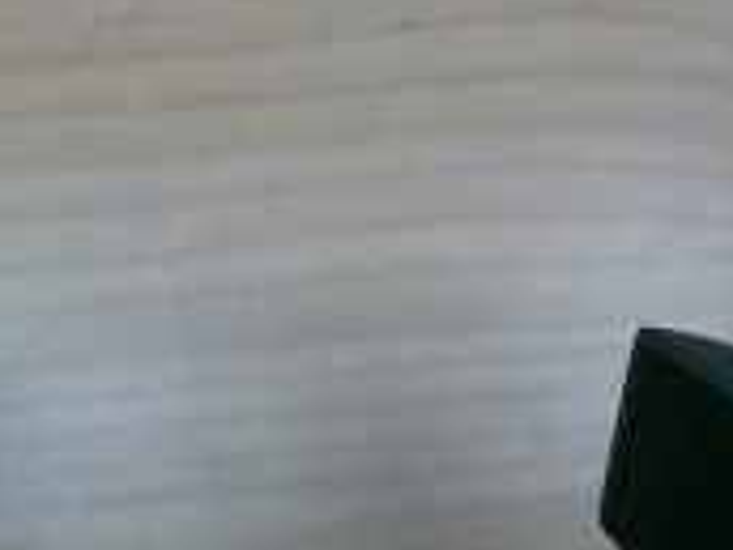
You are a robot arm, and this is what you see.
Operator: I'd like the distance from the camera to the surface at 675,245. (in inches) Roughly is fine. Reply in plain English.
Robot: The distance from the camera to the surface at 675,245 is 6 inches.
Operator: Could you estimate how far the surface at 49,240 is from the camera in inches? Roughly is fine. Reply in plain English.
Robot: In camera coordinates, the surface at 49,240 has a depth of 5 inches.
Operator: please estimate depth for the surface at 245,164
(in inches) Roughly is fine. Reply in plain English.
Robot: The distance from the camera to the surface at 245,164 is 6 inches.
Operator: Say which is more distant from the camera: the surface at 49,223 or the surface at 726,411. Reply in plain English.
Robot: Of the pair the surface at 49,223 and the surface at 726,411, the one farther out is the surface at 49,223.
